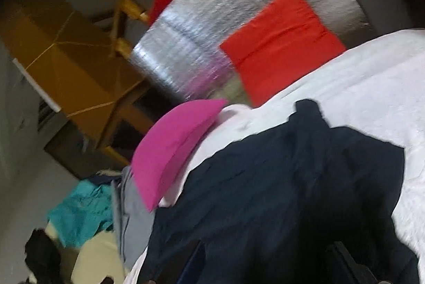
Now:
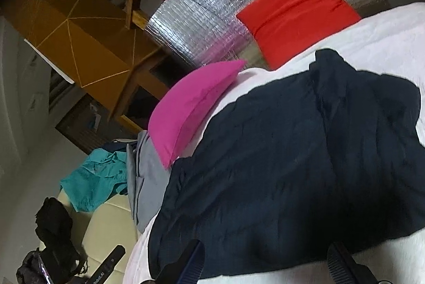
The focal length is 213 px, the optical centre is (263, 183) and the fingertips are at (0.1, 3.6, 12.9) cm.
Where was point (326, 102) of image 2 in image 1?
[301, 177]
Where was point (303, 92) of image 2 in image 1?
[280, 154]
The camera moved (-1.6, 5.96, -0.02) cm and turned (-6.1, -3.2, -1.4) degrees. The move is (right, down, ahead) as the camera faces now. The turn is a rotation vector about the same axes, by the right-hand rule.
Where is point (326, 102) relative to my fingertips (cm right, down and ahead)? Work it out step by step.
In image 1: (301, 177)
Lens distortion: too large to triangulate
Depth by eye ≈ 21.5 cm
Right of the camera ≈ 6.9 cm
Down from the camera ≈ -8.9 cm
From the fingertips = (right, down, depth) − fingertips = (6.9, -8.9, 21.5) − (0.1, 3.6, 12.9) = (6.8, -12.5, 8.6) cm
Would the fingertips close on that exact spot? no
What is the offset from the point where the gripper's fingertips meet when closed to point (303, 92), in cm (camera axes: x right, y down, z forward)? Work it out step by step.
In image 1: (280, 154)
Lens distortion: too large to triangulate
Depth by eye ≈ 27.6 cm
Right of the camera ≈ 5.7 cm
Down from the camera ≈ -12.9 cm
From the fingertips = (right, down, depth) − fingertips = (5.7, -12.9, 27.6) − (0.1, 3.6, 12.9) = (5.6, -16.5, 14.7) cm
Would the fingertips close on that exact spot? no
